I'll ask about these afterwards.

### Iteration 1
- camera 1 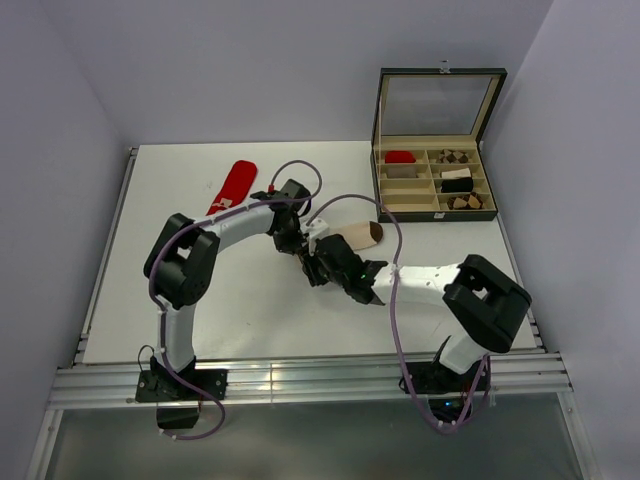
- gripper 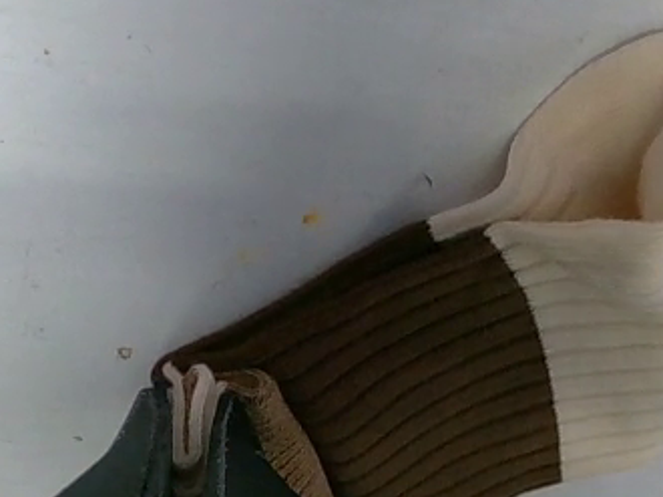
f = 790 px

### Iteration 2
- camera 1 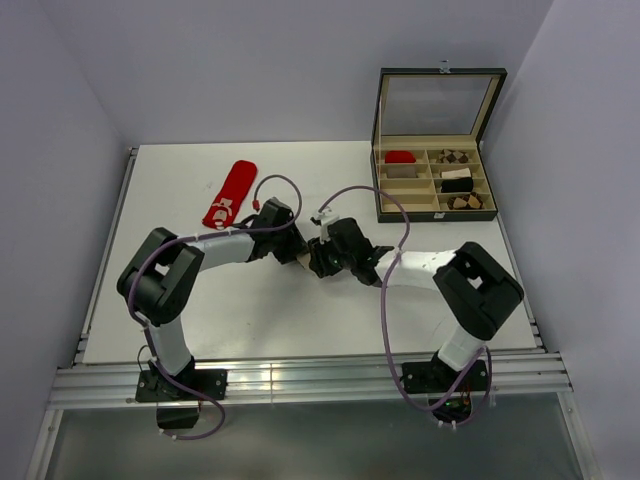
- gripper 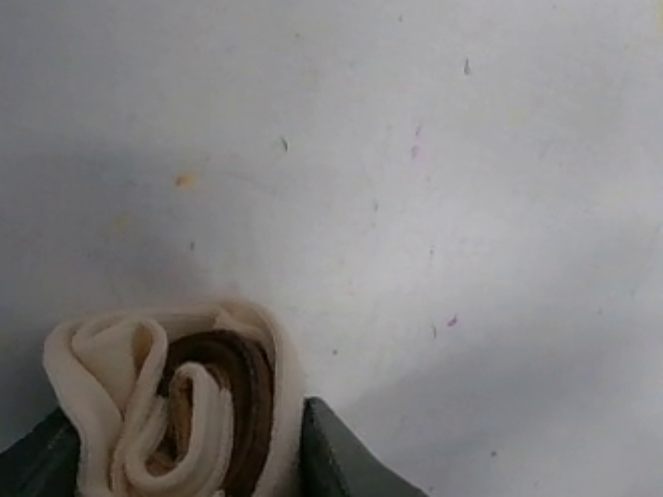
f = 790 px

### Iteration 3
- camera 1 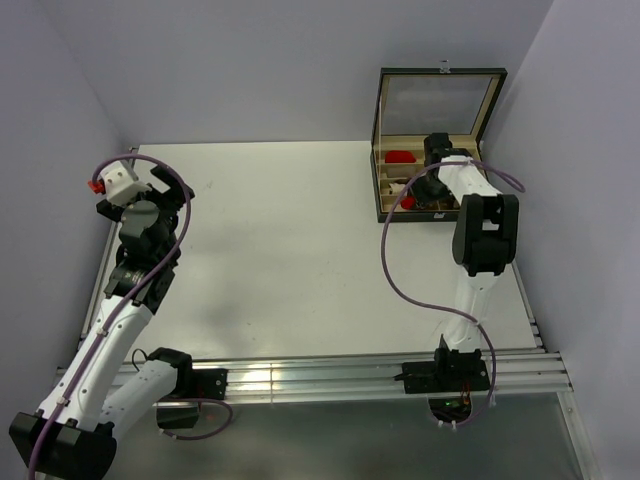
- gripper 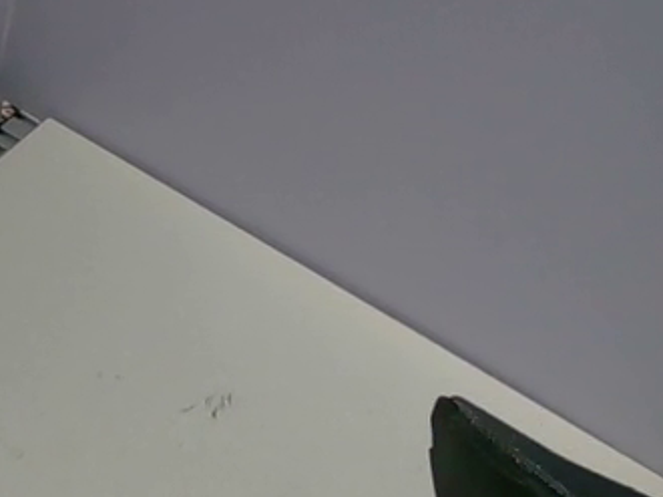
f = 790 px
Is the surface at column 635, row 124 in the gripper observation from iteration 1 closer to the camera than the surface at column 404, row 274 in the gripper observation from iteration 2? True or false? True.
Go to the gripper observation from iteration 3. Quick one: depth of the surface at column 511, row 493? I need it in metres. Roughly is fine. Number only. 0.11
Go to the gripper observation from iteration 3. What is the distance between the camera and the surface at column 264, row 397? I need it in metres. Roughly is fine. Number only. 0.56
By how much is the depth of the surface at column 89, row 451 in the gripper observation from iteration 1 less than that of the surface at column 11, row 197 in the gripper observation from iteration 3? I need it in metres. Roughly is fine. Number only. 0.43
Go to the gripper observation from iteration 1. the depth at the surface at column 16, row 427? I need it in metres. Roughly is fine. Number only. 0.15
